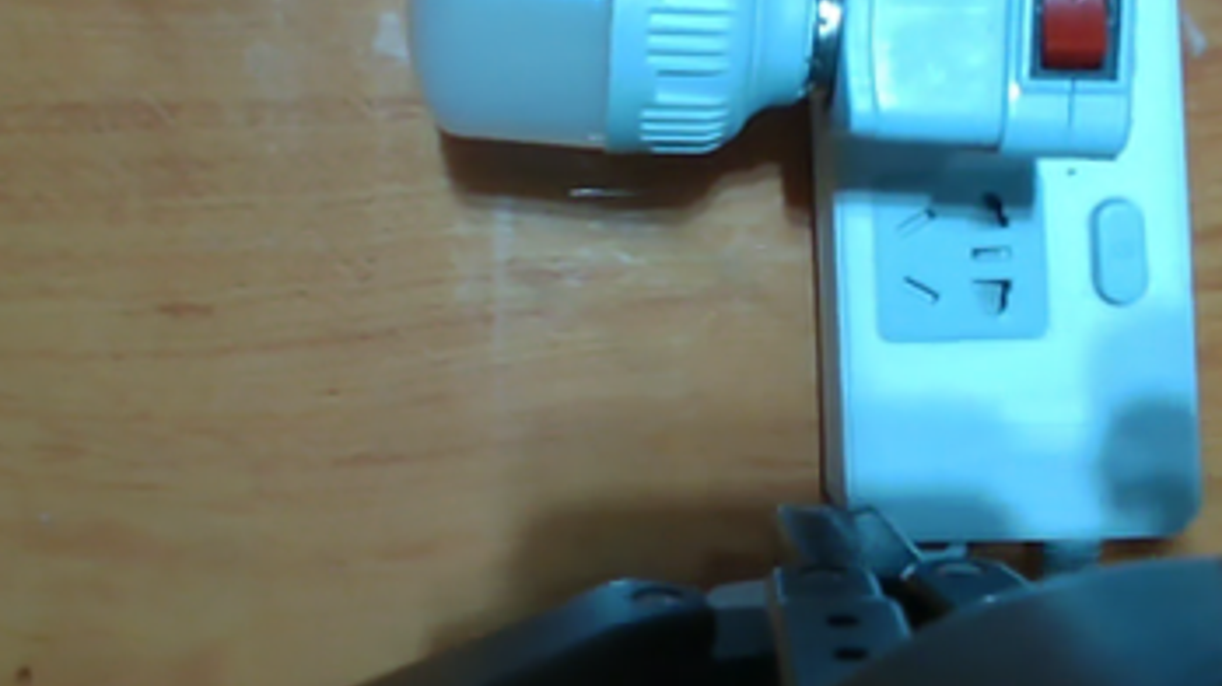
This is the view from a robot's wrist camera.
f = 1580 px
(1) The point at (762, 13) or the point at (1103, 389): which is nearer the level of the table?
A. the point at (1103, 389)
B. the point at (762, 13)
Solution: A
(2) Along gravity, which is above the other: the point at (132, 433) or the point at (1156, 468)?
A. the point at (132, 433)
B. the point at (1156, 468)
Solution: B
